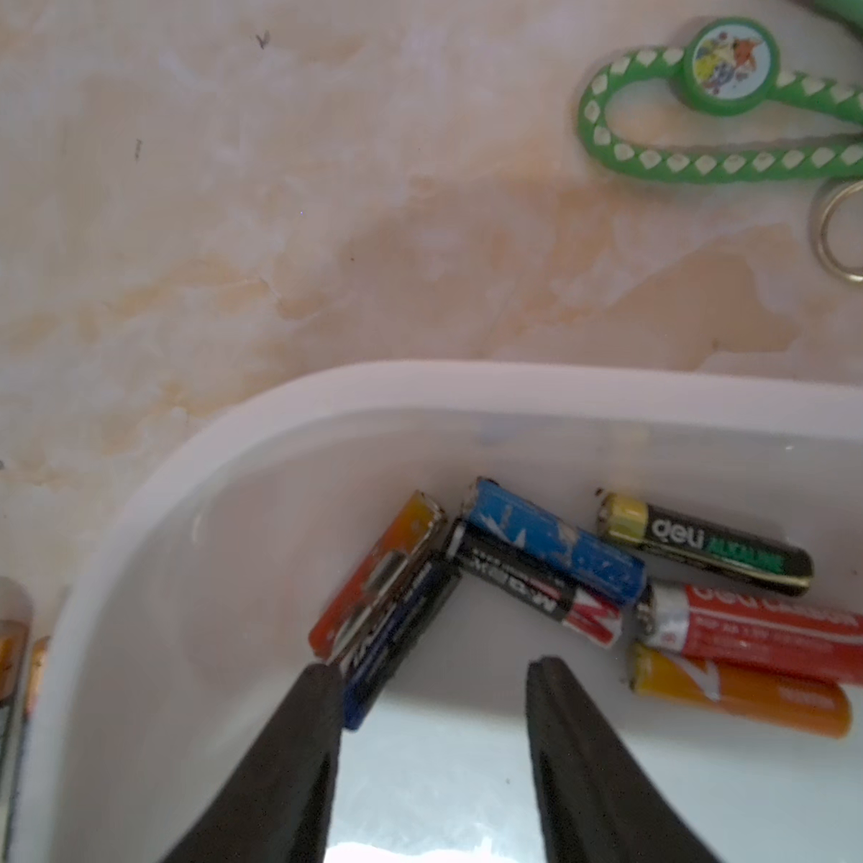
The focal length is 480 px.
Robot, how far are your fingertips from the green keychain seen at (741, 160)? Use a full sentence.
The gap between the jaw tips and the green keychain seen at (741, 160) is about 13.9 cm.

